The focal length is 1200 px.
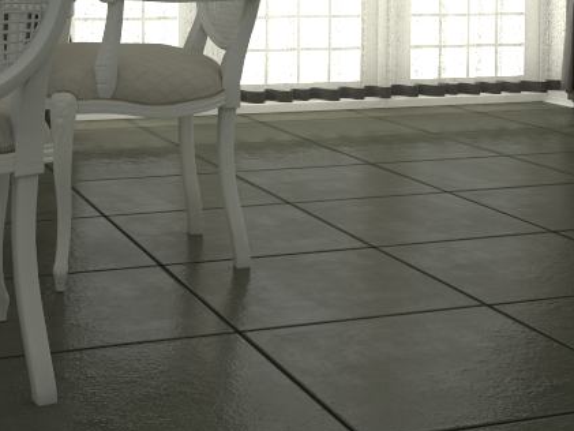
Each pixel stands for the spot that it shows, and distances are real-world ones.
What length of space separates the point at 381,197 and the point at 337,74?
1.85m

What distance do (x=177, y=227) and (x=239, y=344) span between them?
3.55ft

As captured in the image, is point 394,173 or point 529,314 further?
point 394,173

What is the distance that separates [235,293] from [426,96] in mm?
3719

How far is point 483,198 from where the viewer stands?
4108 mm

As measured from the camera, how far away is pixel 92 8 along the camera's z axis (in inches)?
211

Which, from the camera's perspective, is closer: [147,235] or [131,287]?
[131,287]

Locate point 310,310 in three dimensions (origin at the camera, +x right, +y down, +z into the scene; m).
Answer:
(0.05, 0.21, 2.84)

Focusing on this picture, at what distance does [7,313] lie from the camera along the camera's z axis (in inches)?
109

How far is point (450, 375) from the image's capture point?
2.44 meters

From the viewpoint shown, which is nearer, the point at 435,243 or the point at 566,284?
the point at 566,284

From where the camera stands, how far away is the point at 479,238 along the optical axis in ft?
11.7

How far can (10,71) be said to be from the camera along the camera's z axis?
2.05m

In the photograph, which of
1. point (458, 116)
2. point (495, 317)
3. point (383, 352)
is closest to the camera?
point (383, 352)

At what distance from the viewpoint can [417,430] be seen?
2.17 metres

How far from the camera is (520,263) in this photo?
3.28 m

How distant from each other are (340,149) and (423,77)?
48.9 inches

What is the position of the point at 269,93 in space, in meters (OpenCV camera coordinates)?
(-0.08, -0.59, 5.85)

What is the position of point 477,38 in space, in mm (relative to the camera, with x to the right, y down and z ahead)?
(973, -890, 6113)

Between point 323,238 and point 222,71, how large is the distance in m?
0.67

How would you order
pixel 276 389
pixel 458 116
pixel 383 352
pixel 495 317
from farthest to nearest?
pixel 458 116, pixel 495 317, pixel 383 352, pixel 276 389

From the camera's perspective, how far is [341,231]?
3609mm

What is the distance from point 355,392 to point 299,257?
39.2 inches
